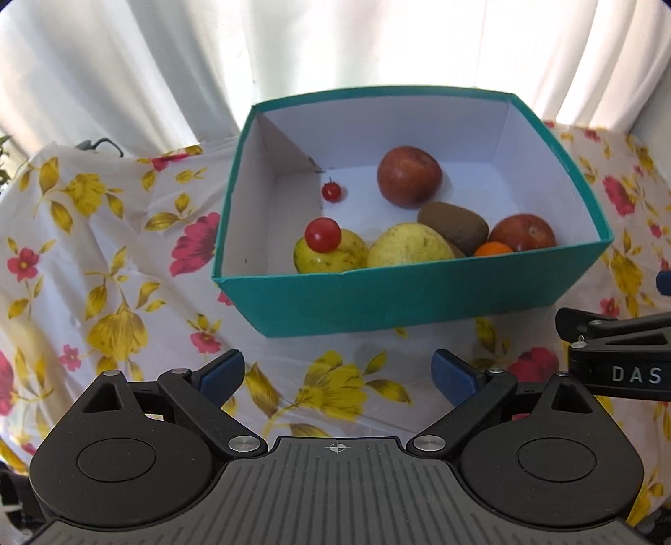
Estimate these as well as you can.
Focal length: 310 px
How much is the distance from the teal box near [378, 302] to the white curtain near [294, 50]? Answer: 32.0 centimetres
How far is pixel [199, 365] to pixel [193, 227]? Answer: 17.1 centimetres
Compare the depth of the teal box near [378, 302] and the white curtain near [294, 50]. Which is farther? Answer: the white curtain
